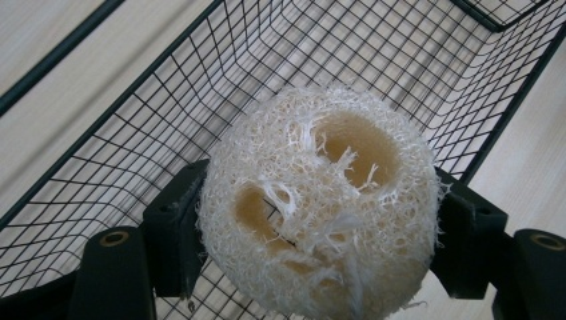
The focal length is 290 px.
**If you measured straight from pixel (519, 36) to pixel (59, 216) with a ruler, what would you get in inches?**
Around 14.9 in.

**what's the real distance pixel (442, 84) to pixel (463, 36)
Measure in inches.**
Around 1.9 in.

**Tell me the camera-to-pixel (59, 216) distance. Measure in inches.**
Around 7.5 in.

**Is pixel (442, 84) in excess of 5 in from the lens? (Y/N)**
Y.

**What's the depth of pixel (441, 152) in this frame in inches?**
Around 8.7 in.

